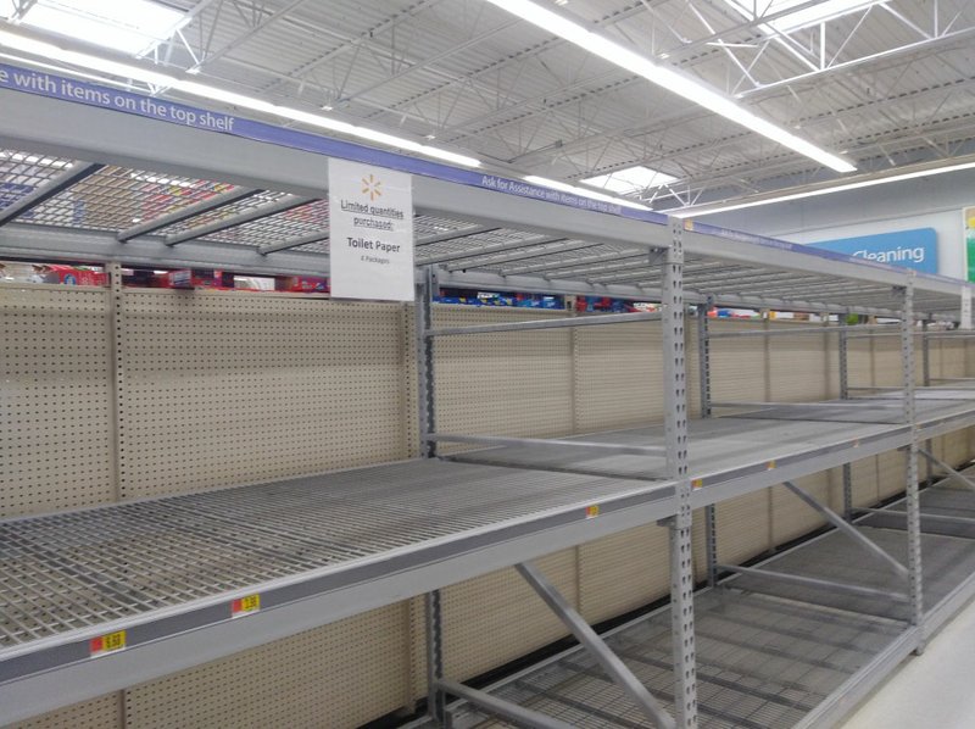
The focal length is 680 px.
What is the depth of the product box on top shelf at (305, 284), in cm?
262.3
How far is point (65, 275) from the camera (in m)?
2.430
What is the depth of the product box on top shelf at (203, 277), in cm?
211.7
